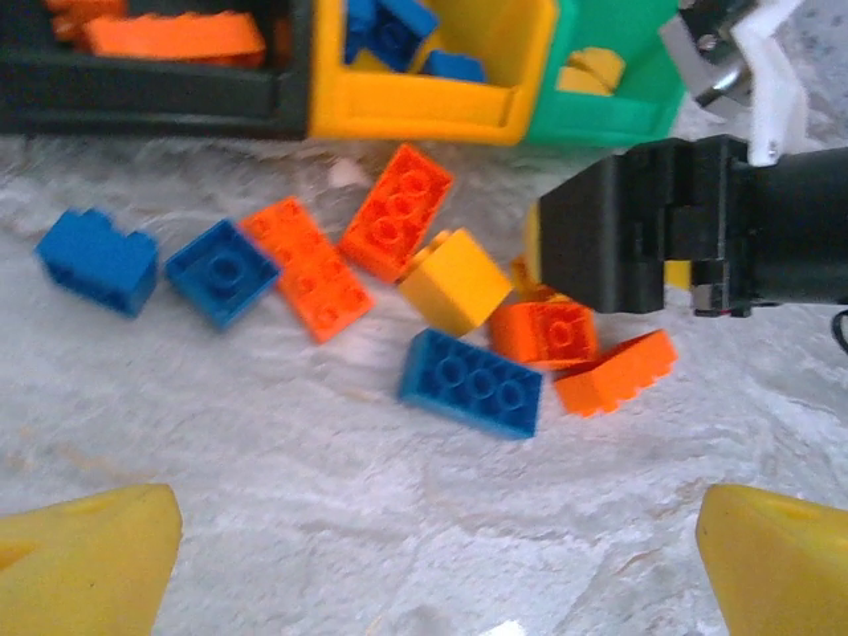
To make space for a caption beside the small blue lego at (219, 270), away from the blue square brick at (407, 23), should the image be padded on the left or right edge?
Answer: left
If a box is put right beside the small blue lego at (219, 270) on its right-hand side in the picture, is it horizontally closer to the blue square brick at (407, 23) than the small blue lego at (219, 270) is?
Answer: yes
